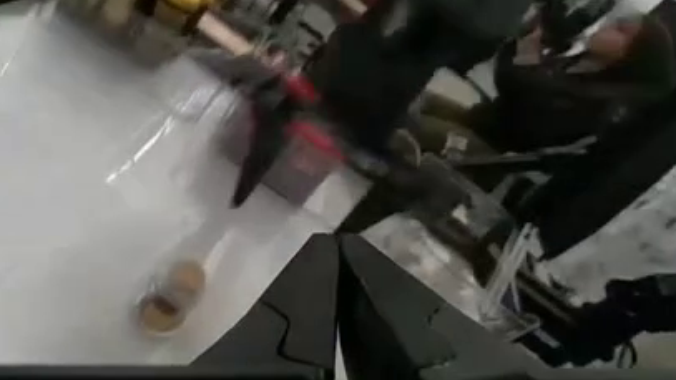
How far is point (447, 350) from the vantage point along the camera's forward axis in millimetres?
63

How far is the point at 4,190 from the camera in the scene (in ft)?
1.335

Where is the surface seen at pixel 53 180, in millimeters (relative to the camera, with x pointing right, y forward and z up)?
(-247, 446, 8)

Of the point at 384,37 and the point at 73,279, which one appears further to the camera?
the point at 73,279

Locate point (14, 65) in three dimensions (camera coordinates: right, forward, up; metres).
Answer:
(-0.325, 0.506, 0.125)

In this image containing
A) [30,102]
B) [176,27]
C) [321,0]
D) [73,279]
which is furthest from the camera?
[321,0]

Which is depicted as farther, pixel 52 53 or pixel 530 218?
pixel 530 218

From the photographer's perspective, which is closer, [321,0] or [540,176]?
[540,176]

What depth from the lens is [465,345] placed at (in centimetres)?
6.4

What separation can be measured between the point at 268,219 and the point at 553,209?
431mm

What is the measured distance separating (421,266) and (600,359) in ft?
1.249

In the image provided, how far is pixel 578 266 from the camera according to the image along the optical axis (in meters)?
2.932

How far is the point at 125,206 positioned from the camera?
1.570ft

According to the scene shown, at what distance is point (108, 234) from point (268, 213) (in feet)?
0.668

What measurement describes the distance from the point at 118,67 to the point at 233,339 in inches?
24.78

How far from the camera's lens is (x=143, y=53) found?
25.33 inches

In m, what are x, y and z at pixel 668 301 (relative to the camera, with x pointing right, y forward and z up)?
(0.480, 0.833, -0.162)

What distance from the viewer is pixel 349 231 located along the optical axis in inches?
14.35

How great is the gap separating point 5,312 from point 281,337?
1.184 feet

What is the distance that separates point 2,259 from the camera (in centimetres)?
36.8

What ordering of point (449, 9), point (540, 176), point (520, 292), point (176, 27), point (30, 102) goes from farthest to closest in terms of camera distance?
point (520, 292) → point (540, 176) → point (176, 27) → point (30, 102) → point (449, 9)

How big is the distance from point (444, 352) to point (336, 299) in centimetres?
1.9

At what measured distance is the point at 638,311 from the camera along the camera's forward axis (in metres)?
0.856
